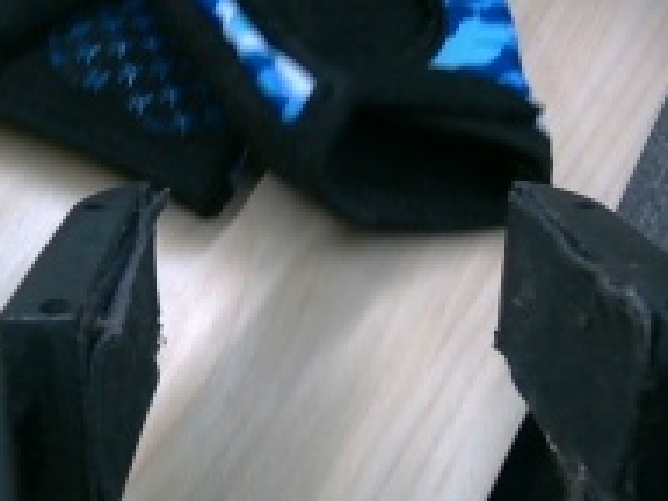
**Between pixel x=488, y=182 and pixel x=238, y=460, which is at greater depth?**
pixel x=488, y=182

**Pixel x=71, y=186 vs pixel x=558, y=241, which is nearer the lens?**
pixel x=558, y=241

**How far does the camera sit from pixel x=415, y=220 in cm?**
14.8 cm

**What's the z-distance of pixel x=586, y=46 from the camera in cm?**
18.8 cm

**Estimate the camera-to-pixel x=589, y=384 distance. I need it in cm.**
8.2 cm

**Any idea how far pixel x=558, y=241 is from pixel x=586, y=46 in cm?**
12.0 cm

